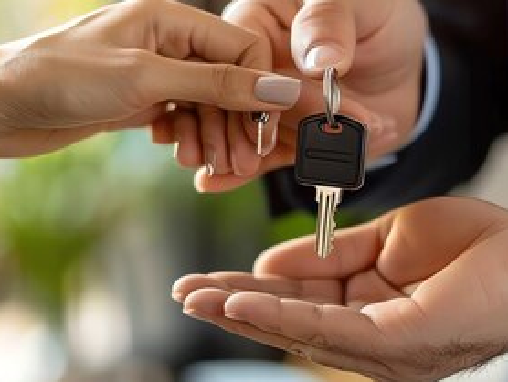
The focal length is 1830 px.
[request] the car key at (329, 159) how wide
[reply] 3 cm
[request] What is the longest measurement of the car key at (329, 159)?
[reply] 9 cm
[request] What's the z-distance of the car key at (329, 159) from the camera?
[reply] 86 cm
